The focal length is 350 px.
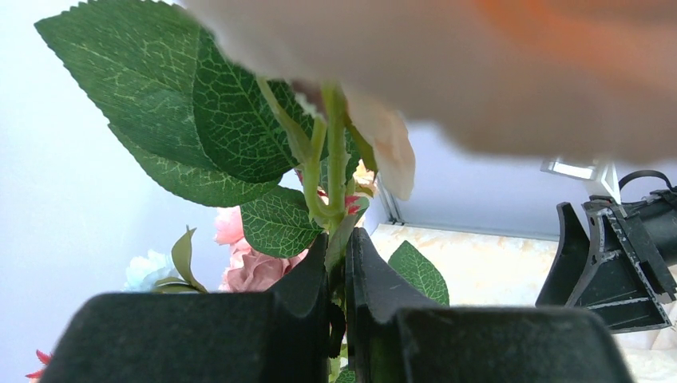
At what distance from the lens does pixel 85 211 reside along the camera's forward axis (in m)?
0.454

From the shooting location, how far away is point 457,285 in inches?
28.29

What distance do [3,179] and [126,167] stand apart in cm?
12.9

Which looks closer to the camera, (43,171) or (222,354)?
(222,354)

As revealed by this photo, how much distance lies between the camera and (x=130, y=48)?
0.311ft

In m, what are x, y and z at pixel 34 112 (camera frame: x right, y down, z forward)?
(-0.367, -0.093, 0.404)

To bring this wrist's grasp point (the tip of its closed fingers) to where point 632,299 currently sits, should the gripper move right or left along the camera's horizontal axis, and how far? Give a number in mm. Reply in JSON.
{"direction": "right", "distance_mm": 236}

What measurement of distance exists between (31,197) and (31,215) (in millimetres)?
22

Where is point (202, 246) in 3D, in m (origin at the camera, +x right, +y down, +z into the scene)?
(-0.238, 0.093, 0.577)

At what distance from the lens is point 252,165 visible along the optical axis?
0.382 feet

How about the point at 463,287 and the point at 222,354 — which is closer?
the point at 222,354

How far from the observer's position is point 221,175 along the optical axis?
0.120 meters

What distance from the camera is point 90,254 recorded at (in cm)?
46.2

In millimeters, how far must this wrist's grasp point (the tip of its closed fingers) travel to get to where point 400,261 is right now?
39

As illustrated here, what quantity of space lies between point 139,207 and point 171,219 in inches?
1.97

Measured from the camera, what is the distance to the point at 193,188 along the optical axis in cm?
11.9

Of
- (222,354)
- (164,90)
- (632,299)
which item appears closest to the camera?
(222,354)

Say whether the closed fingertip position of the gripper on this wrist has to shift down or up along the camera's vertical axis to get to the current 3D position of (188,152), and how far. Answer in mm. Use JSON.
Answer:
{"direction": "up", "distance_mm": 32}

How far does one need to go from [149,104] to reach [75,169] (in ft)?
1.469

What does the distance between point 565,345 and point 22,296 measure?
0.566 m

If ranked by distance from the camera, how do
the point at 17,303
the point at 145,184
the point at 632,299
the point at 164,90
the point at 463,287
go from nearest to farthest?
the point at 164,90
the point at 632,299
the point at 17,303
the point at 145,184
the point at 463,287

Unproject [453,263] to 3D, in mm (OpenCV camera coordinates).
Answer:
(245, 161, 769)

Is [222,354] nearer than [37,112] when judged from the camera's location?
Yes

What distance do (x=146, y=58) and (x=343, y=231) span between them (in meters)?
0.079

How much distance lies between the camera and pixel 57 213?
0.431 metres

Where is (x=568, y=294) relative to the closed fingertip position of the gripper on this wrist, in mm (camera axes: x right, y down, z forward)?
(237, 90, 211)

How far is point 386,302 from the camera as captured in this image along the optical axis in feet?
0.243
